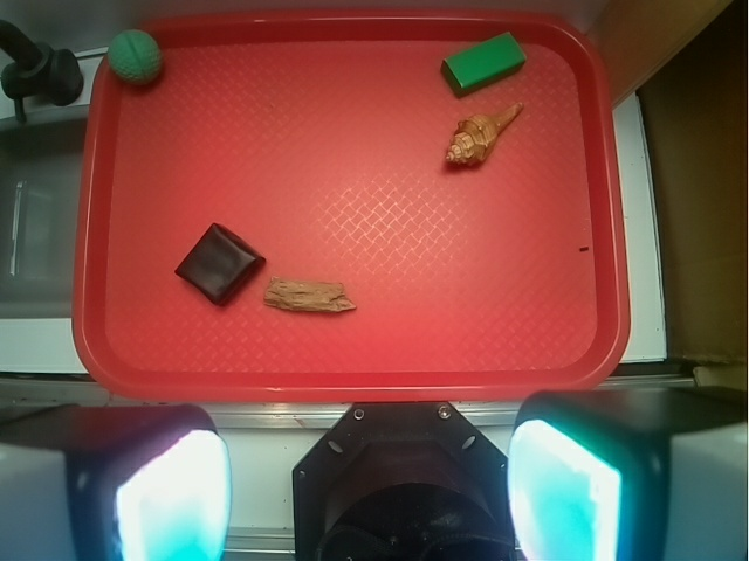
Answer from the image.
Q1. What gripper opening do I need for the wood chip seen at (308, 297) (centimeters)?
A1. 2

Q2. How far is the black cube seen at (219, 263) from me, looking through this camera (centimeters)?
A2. 27

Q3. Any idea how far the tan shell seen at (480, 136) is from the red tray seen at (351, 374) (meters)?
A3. 0.20

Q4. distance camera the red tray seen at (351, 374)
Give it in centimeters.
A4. 28

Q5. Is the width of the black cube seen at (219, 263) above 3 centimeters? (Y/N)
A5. Y

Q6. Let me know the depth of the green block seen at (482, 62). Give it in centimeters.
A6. 29

